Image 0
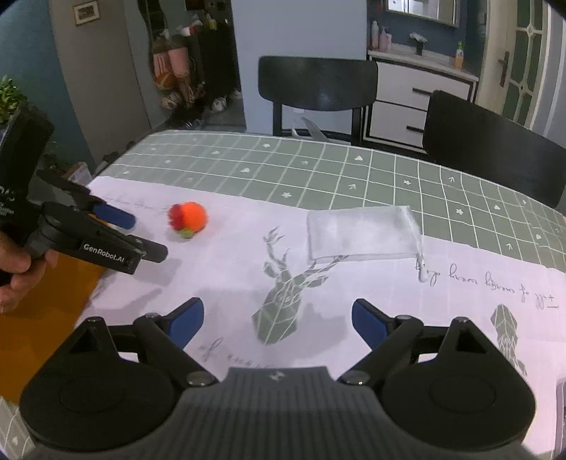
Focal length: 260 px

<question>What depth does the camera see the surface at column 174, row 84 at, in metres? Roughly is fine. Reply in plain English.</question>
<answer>The surface at column 174, row 84 is at a depth of 2.3 m.</answer>
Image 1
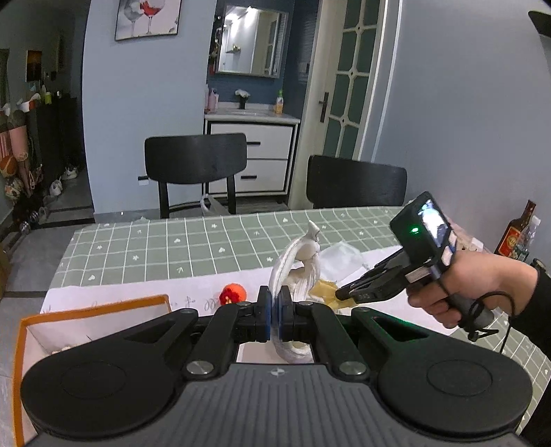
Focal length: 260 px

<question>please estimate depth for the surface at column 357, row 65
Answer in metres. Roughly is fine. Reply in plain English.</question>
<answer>From the viewpoint of this photo, the surface at column 357, row 65 is 1.4 m away.</answer>
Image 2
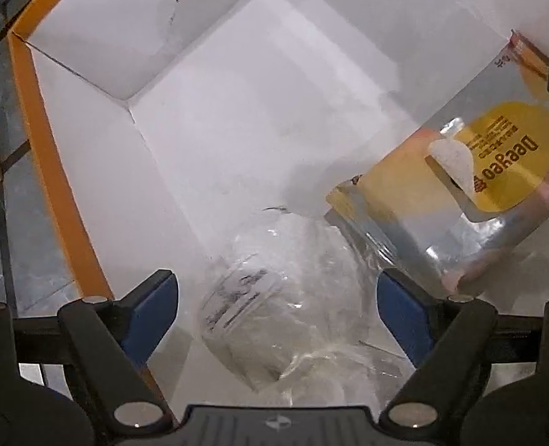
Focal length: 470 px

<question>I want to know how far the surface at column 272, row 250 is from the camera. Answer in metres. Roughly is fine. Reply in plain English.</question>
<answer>The surface at column 272, row 250 has a depth from the camera of 0.2 m.</answer>
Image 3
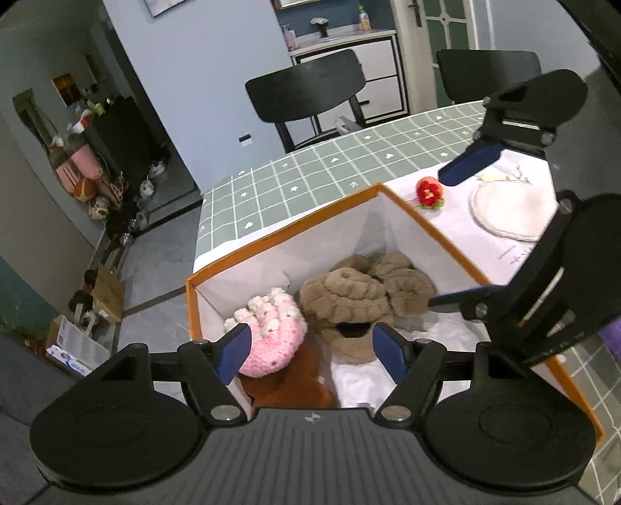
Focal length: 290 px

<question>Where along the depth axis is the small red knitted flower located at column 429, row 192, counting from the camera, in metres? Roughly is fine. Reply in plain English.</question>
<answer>By my estimate, the small red knitted flower located at column 429, row 192 is 0.4 m from the camera.</answer>
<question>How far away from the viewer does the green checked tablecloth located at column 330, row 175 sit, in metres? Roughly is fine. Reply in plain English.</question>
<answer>The green checked tablecloth located at column 330, row 175 is at a depth of 0.5 m.</answer>
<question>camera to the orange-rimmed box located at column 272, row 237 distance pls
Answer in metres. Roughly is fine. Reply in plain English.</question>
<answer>The scene depth at the orange-rimmed box located at column 272, row 237 is 0.3 m.</answer>
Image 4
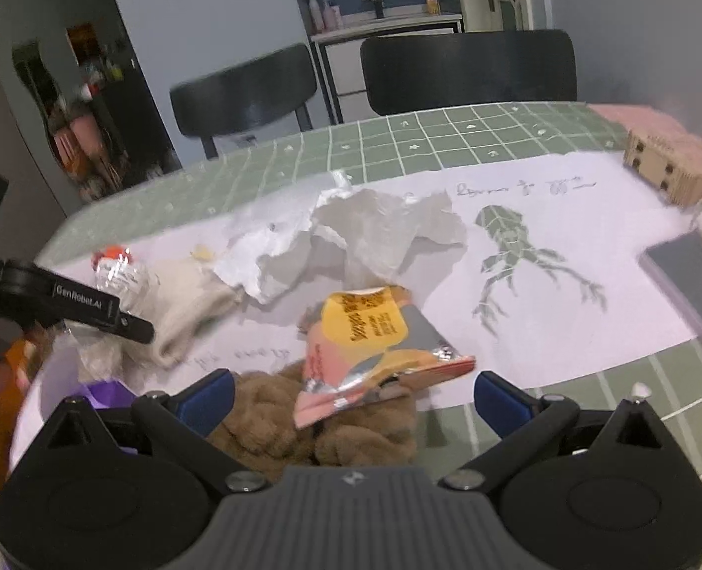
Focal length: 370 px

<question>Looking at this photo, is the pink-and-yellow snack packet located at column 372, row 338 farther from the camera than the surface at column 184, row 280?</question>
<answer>no</answer>
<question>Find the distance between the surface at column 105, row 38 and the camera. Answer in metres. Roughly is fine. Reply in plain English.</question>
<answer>From the lens, the surface at column 105, row 38 is about 2.4 m away.</answer>
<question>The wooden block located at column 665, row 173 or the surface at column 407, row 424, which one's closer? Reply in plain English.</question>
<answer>Comparing how far the surface at column 407, row 424 and the wooden block located at column 665, row 173 are from the camera, the nearer is the surface at column 407, row 424.</answer>
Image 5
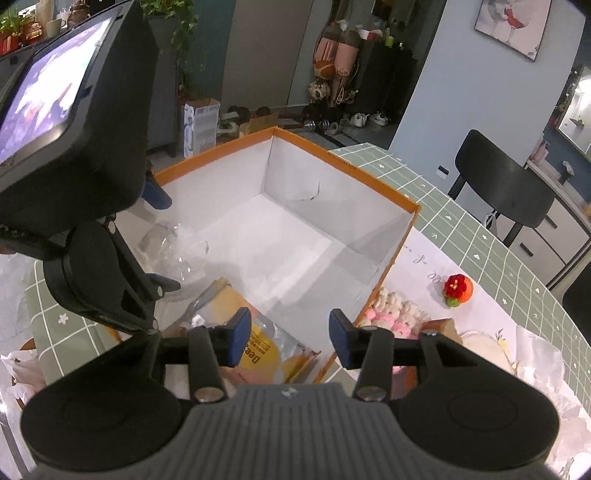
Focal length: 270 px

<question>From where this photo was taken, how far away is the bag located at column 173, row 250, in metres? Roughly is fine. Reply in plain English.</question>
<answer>From the lens, the bag located at column 173, row 250 is about 0.2 m away.</answer>
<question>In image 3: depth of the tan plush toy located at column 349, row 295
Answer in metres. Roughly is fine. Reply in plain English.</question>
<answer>The scene depth at the tan plush toy located at column 349, row 295 is 0.3 m.</answer>
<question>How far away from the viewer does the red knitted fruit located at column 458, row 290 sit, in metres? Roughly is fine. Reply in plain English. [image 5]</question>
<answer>The distance between the lens and the red knitted fruit located at column 458, row 290 is 0.3 m.</answer>
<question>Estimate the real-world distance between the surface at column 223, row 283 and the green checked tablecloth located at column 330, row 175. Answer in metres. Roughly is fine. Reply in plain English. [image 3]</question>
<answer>From the surface at column 223, row 283 to the green checked tablecloth located at column 330, row 175 it is 0.3 m.</answer>
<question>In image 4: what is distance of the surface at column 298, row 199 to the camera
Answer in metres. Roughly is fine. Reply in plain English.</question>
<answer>The camera is separated from the surface at column 298, row 199 by 0.4 m.</answer>
